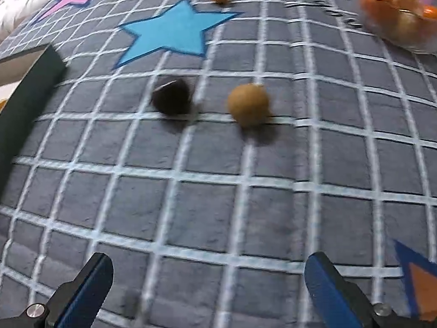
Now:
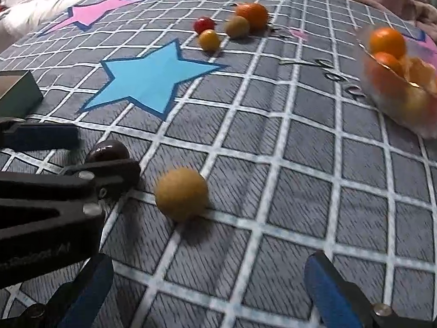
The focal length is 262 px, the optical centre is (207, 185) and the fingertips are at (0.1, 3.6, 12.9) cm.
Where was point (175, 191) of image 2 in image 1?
[246, 100]
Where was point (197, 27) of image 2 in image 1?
out of view
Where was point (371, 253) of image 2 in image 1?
[402, 136]
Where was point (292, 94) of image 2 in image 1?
[305, 28]
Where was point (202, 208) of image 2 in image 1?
[265, 116]
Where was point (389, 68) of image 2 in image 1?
out of view
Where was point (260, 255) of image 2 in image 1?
[324, 144]
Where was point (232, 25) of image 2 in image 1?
out of view
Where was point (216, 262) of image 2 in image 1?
[291, 154]
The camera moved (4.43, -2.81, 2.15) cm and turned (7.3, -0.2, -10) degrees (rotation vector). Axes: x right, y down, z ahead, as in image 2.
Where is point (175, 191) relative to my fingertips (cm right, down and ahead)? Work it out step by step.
Same point in image 1: (246, 100)
Lens distortion: small
With the camera's turn undone = (246, 100) rotated by (-7.3, 0.2, 10) degrees = (257, 143)
Parallax in x = 257 − 175 = 82 px
Pixels from centre = 257 − 207 = 50 px
Depth = (focal length × move right − pixels from centre × move ahead) / parallax = (262 × 4.43 − 50 × 2.15) / 82 = (1160.66 − 107.5) / 82 = 1053.16 / 82 = 12.8 cm
Right of the camera = (x − centre x) × depth / focal length = (175 − 207) × 12.8 / 262 = -1.6 cm
Down from the camera = (y − centre y) × depth / focal length = (191 − 185) × 12.8 / 262 = 0.3 cm
Offset = (right, down, depth) − fingertips = (-1.6, 0.3, 12.8) − (0.1, 3.6, 12.9) = (-1.7, -3.3, -0.1) cm
Is that point where the fingertips would close? no
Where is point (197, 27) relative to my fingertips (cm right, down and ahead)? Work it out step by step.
Same point in image 1: out of view, so can't triangulate
Depth by eye ≈ 24.7 cm
Right of the camera ≈ -1.1 cm
Down from the camera ≈ -17.2 cm
Offset = (right, down, depth) − fingertips = (-1.1, -17.2, 24.7) − (0.1, 3.6, 12.9) = (-1.2, -20.8, 11.8) cm
Is that point where the fingertips would close? no
